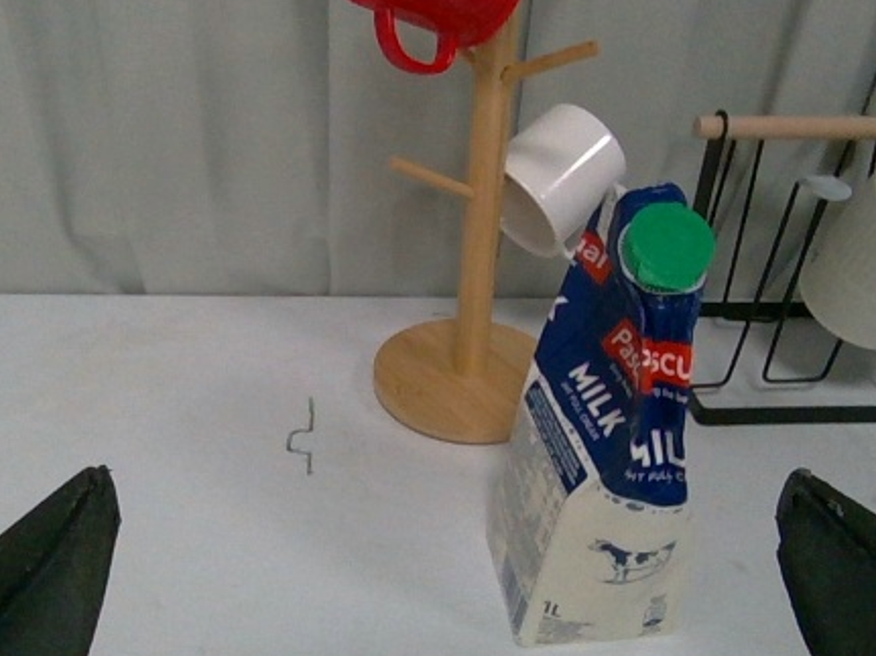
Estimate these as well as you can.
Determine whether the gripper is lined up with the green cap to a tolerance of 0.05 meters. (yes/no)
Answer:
no
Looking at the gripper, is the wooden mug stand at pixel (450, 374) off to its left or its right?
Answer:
right
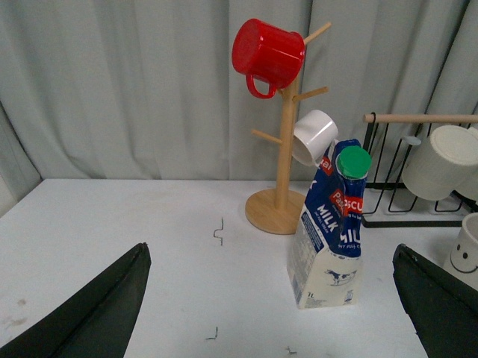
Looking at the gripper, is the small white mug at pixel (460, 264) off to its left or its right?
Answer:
right
